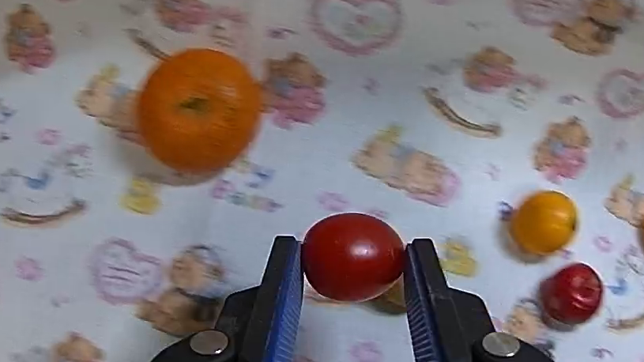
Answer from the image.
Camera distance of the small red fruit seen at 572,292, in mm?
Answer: Looking through the camera, the small red fruit seen at 572,292 is about 166 millimetres away.
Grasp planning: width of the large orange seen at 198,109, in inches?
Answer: The physical width of the large orange seen at 198,109 comes out to 1.8 inches.
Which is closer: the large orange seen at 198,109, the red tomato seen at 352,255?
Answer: Of the large orange seen at 198,109 and the red tomato seen at 352,255, nearest the camera position is the red tomato.
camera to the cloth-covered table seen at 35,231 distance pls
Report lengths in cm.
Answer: The cloth-covered table seen at 35,231 appears at a camera distance of 15.8 centimetres.
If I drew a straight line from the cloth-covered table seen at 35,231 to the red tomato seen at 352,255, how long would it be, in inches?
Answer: The direct distance between the cloth-covered table seen at 35,231 and the red tomato seen at 352,255 works out to 5.1 inches.
